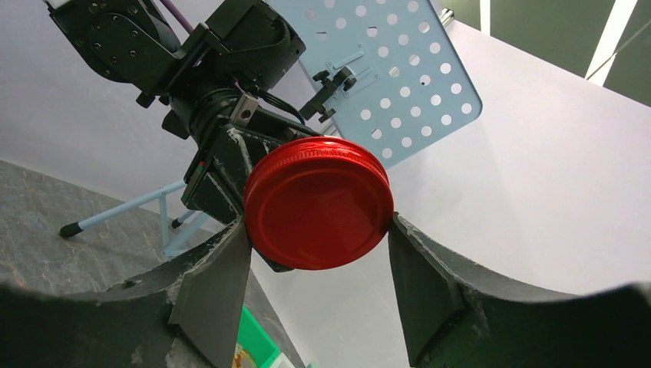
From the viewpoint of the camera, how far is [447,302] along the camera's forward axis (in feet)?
0.26

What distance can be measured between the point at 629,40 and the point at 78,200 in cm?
251.4

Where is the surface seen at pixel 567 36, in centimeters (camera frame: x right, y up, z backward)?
(141.0, 86.1, -190.1)

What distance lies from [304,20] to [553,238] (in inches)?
26.17

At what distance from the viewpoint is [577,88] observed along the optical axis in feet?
2.50

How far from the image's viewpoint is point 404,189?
850mm

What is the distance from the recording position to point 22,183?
0.53 metres

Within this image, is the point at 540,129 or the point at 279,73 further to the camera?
the point at 540,129

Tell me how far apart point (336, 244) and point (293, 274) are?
2.596 ft

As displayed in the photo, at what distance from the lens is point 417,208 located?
0.82 metres

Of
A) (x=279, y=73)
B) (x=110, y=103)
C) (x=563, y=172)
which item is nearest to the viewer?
(x=279, y=73)

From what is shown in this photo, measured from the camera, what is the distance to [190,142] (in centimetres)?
78.7

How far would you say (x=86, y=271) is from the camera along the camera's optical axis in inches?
19.43

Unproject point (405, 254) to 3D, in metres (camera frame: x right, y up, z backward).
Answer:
(0.029, -0.025, -0.117)

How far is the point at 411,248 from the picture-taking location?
11.0 cm

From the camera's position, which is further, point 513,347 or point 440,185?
point 440,185

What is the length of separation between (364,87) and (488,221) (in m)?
0.41

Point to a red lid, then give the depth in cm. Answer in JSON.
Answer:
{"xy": [318, 203], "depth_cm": 13.2}
